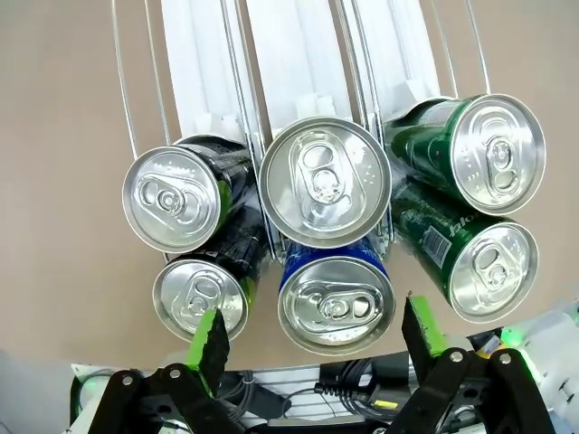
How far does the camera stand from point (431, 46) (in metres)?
0.226

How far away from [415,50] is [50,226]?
0.400 m

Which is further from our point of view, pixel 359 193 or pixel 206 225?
pixel 206 225

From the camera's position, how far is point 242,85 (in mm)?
241

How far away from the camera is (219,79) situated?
0.240m

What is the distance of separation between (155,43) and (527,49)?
340mm

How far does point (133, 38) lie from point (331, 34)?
17.5cm

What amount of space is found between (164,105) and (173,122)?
18 millimetres

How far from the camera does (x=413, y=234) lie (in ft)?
0.629

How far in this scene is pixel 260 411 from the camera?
0.502 m

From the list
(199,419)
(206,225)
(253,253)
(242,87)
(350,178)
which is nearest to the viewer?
(199,419)

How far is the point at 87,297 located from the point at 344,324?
31.4 centimetres

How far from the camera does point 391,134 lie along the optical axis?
0.732ft

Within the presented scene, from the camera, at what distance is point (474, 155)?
11.6cm

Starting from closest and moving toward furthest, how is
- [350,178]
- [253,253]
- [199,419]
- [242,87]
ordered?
[199,419] → [350,178] → [253,253] → [242,87]

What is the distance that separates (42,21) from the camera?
23.4 cm

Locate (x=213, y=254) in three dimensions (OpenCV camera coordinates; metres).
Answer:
(-0.038, 0.017, 0.162)

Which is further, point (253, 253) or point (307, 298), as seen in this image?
point (253, 253)

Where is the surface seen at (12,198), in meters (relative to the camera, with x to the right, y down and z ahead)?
(-0.333, -0.027, 0.293)

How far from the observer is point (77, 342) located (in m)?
0.339

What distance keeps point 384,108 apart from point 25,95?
369 mm

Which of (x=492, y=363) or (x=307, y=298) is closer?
(x=492, y=363)

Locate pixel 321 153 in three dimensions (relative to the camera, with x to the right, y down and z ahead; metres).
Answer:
(0.012, -0.025, 0.122)
